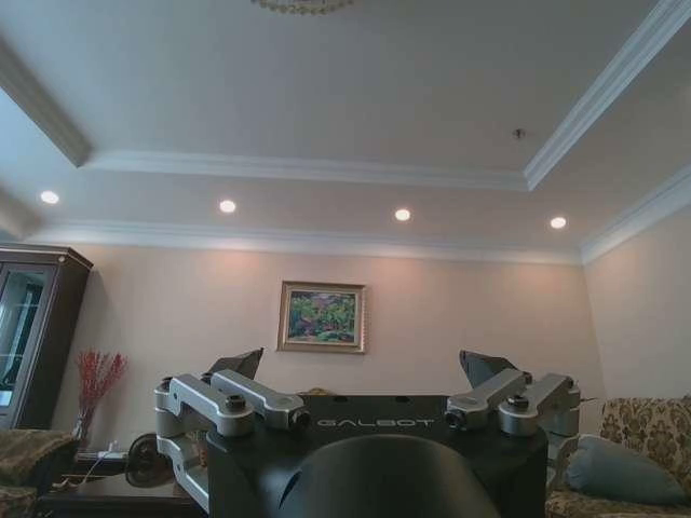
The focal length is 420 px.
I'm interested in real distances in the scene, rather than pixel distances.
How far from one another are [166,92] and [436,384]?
291.9cm

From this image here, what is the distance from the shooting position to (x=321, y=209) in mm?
3516

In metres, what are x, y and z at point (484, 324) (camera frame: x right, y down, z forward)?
(1.256, 0.550, 3.727)

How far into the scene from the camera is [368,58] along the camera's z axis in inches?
86.47

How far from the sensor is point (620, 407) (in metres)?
2.358

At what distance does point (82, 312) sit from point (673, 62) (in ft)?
14.266

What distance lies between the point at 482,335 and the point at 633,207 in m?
1.571

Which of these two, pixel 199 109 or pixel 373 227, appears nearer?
pixel 199 109

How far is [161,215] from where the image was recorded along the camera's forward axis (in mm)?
3688

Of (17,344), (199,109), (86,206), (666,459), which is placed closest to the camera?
(666,459)

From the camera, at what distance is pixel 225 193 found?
3.312 meters

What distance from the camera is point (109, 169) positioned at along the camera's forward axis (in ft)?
9.966

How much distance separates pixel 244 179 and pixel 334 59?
1214 millimetres

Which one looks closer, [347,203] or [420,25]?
[420,25]

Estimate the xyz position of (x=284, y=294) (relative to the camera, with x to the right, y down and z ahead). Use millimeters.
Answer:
(-502, 279, 3696)

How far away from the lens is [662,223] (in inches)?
123.28

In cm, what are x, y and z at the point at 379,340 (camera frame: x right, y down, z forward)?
(32.1, 67.2, 362.5)

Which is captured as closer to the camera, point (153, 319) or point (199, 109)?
point (199, 109)

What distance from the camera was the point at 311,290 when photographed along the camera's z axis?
3720 millimetres

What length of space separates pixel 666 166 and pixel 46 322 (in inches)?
180.26

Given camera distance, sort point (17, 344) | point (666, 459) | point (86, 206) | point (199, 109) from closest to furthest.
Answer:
point (666, 459) → point (199, 109) → point (17, 344) → point (86, 206)

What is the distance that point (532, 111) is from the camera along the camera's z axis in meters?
2.521

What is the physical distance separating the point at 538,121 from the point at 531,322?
1.893 meters
